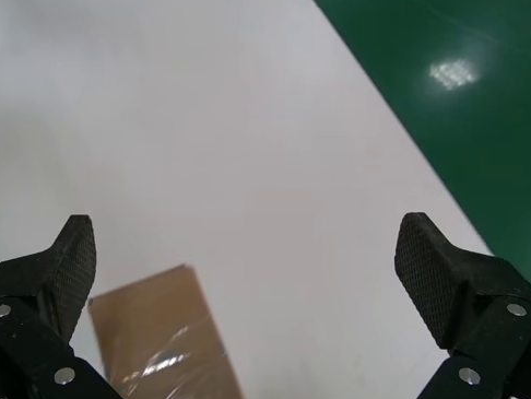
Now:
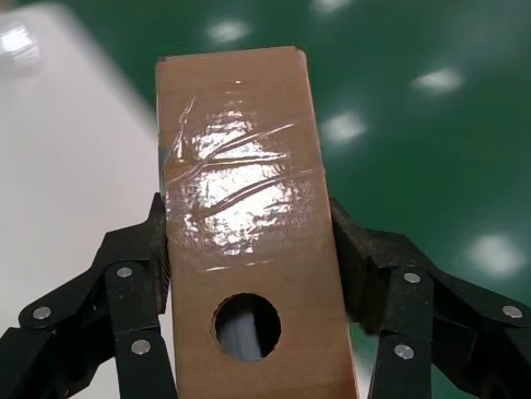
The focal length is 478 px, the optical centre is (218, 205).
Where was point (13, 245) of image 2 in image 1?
[148, 89]
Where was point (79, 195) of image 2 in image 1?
[228, 46]
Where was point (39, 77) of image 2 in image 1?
out of view
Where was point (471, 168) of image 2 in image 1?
out of view
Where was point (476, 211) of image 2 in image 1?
out of view
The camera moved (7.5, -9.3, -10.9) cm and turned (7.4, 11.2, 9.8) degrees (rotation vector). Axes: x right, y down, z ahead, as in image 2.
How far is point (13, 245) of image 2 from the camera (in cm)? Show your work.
Same point in image 1: (148, 89)
Lens distortion: small
With the camera's turn undone = (148, 89) rotated by (-7.4, -11.2, -9.8) degrees = (37, 170)
Shift in y = 170 - 245 = -75 px
Pixels from centre = 170 - 205 = -35 px
Depth = (focal length * move down - pixels from centre * move ahead) / shift = (478 * (-9.3) - (-35) * (-10.9)) / (-75) = (-4445.4 - 381.5) / (-75) = -4826.9 / (-75) = 64.4 cm
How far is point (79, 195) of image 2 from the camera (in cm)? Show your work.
Same point in image 1: (228, 46)
Lens distortion: small
With the camera's turn undone = (228, 46) rotated by (-7.4, -11.2, -9.8) degrees = (113, 118)
Shift in y = 118 - 195 = -77 px
Pixels from centre = 118 - 205 = -87 px
Depth = (focal length * move down - pixels from centre * move ahead) / shift = (478 * (-9.3) - (-87) * (-10.9)) / (-77) = (-4445.4 - 948.3) / (-77) = -5393.7 / (-77) = 70.0 cm
